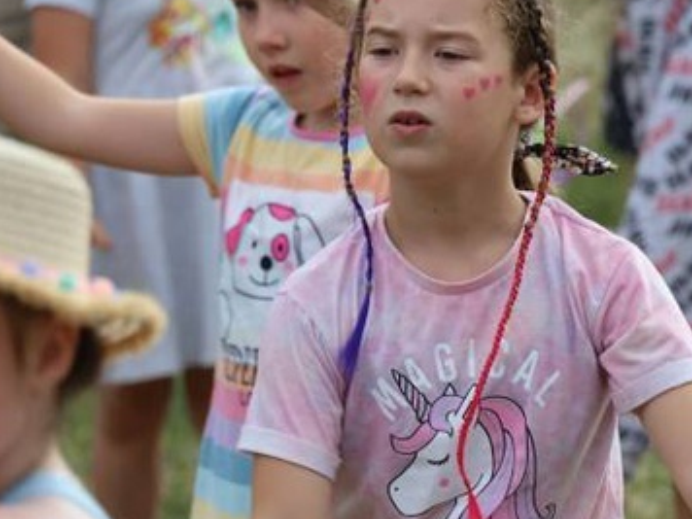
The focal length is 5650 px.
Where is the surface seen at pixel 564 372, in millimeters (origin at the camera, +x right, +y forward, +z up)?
(244, 6298, -126)

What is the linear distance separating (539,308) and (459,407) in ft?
0.47

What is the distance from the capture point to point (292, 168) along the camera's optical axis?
757 centimetres

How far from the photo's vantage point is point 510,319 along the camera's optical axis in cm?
628

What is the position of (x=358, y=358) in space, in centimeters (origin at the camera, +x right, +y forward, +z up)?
(1, 633, -11)

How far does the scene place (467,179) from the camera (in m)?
6.34

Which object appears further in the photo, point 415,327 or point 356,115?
point 356,115

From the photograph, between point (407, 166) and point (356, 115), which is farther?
point (356, 115)

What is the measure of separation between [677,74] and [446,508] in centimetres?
299

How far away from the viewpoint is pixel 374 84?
6241mm

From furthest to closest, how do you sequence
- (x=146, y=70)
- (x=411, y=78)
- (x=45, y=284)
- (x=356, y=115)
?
1. (x=146, y=70)
2. (x=356, y=115)
3. (x=411, y=78)
4. (x=45, y=284)

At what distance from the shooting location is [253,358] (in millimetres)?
7564

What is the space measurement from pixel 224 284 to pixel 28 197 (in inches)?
111

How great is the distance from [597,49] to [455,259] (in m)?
12.8

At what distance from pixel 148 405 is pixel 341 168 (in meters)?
3.19

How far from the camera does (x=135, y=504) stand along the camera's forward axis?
10.6 m

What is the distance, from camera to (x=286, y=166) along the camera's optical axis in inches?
299

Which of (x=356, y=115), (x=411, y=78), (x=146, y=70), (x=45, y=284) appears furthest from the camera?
(x=146, y=70)

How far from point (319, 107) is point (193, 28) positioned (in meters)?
3.07

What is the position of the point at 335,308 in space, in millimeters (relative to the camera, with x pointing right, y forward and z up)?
(-12, 6333, -54)

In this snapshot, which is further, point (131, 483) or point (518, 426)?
point (131, 483)

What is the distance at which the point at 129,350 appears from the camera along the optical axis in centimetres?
523

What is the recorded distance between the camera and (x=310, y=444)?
20.3 ft
